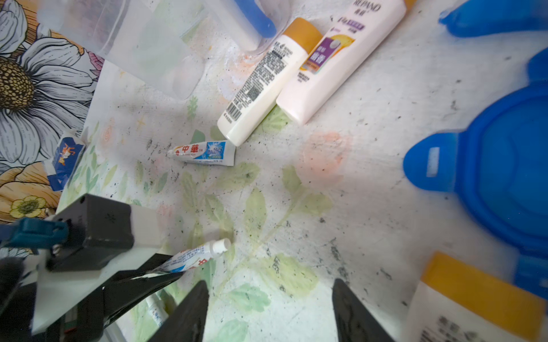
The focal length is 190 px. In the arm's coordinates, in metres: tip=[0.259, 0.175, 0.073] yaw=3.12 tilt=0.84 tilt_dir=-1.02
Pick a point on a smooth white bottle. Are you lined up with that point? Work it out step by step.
Smooth white bottle: at (254, 101)
Where the gripper would land if lowered vertically: (314, 264)
Error right in the image: about -0.045 m
Error up in the image: about 0.133 m
Image right, in the arm's axes = (cos(yaw), sin(yaw)) = (cos(3.12), sin(3.12)) = (-1.000, 0.022)
Image up, in the arm's axes = (-sin(yaw), cos(yaw)) = (-0.022, -1.000)
Move = error right * image right + error up * image up = -0.045 * (-1.000, 0.022) + 0.133 * (-0.022, -1.000) = (0.042, -0.134) m
Target = tip + move = (0.259, 0.175) + (0.042, -0.134) = (0.301, 0.041) m
Distance to move = sqrt(0.042^2 + (-0.134)^2) = 0.140 m
Lined up (within 0.02 m)? 0.140 >= 0.02, so no
